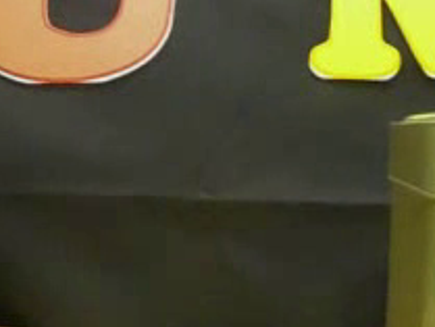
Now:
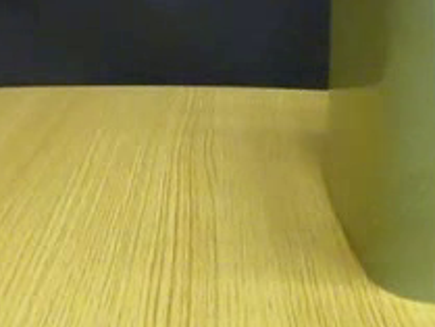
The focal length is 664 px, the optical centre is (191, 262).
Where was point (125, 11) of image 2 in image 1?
[222, 272]
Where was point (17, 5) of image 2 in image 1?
[129, 261]
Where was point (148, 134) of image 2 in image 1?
out of view
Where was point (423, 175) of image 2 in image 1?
out of view
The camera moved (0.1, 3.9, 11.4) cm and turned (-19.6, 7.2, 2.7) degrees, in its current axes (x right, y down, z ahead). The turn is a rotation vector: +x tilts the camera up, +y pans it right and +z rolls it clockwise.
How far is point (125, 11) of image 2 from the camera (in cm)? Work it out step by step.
Match in image 1: (222, 272)
Lens distortion: too large to triangulate
Depth by eye ~ 63.8 cm
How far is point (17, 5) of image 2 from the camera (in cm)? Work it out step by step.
Match in image 1: (129, 261)
Lens distortion: too large to triangulate
Depth by eye ~ 62.6 cm
